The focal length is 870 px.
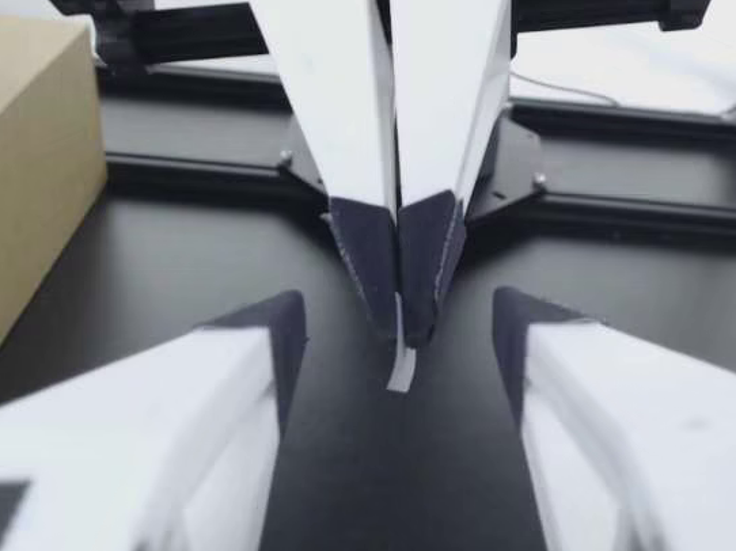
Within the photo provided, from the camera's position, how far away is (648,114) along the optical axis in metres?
0.758

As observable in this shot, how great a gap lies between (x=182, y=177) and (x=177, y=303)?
14.1 centimetres

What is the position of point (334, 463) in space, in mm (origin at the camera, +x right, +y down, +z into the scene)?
(-17, 95, 439)

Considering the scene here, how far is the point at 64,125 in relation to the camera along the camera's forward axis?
55.1 cm

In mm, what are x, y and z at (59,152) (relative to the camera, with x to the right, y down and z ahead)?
(-191, -76, 546)

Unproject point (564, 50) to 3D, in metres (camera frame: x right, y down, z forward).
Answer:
(0.196, -0.225, 0.854)

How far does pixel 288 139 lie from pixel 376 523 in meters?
0.336

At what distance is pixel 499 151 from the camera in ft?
2.192

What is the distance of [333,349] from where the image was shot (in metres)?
0.509

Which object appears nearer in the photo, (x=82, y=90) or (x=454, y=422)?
(x=454, y=422)

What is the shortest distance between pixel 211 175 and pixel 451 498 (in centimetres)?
32.4

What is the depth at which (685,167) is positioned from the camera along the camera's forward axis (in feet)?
2.333

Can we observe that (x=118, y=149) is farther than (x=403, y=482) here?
Yes

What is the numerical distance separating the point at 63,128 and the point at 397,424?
281mm

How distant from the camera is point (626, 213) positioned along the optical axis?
24.87 inches

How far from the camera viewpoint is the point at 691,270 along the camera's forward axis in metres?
0.591

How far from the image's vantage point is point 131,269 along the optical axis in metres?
0.559

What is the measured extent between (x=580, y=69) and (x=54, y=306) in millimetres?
537

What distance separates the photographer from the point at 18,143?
487 mm

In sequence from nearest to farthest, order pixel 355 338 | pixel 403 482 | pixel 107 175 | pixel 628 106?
pixel 403 482, pixel 355 338, pixel 107 175, pixel 628 106

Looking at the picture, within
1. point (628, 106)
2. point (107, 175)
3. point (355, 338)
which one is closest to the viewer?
point (355, 338)

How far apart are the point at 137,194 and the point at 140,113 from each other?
0.431 ft

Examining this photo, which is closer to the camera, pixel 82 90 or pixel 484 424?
pixel 484 424
